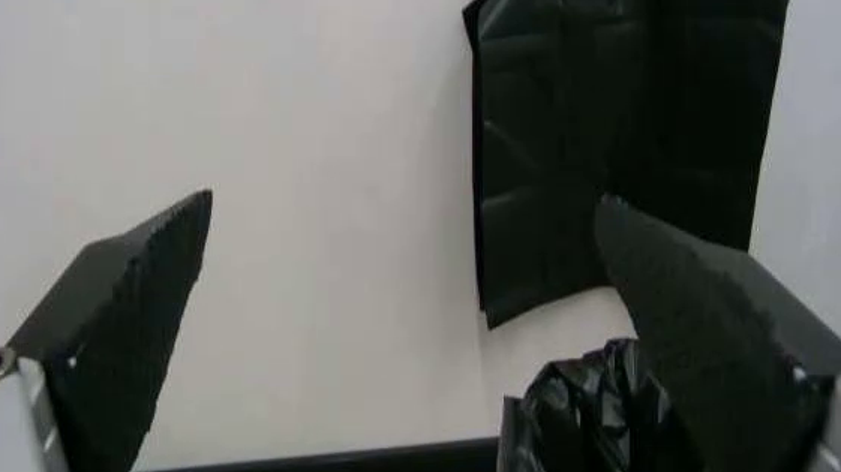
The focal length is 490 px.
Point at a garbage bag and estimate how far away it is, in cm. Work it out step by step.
Position in the image: (625, 35)
Edge pixels: (473, 91), (775, 77)
Size in pixels = √((775 - 473)² + (91 - 77)²) = 302 px
Real size ≈ 30.2 cm
Distance from the camera = focal length × real size / size in pixels = 490 × 30.2 / 302 = 49.0 cm
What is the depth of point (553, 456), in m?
0.345
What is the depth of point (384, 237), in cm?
57.2
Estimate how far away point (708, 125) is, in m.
0.502
